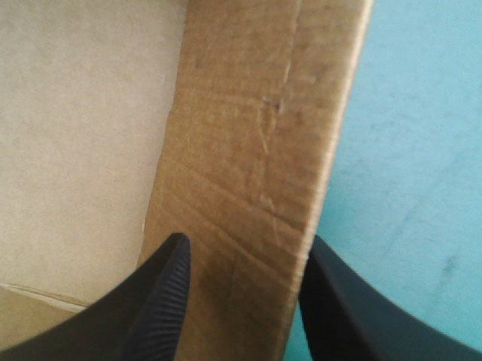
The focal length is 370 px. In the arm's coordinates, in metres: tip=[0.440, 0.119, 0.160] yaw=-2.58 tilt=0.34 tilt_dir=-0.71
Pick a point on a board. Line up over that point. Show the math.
Board: pixel (248, 128)
Where the gripper would land: (244, 260)
Offset right in the image ~ 0.000 m
Offset up in the image ~ 0.044 m
Image right, in the arm's axes = (cos(yaw), sin(yaw)) = (cos(-2.58), sin(-2.58)) = (-0.846, -0.533)
Image up, in the arm's axes = (-sin(yaw), cos(yaw)) = (0.533, -0.846)
Move = offset right * image right + offset up * image up = 0.000 * (-0.846, -0.533) + 0.044 * (0.533, -0.846) = (0.023, -0.037) m
New position = tip + move = (0.440, 0.119) + (0.023, -0.037) = (0.463, 0.082) m
Distance to move = sqrt(0.023**2 + (-0.037)**2) = 0.044 m
Lined up to begin with (within 0.02 m)? 0.044 >= 0.02, so no
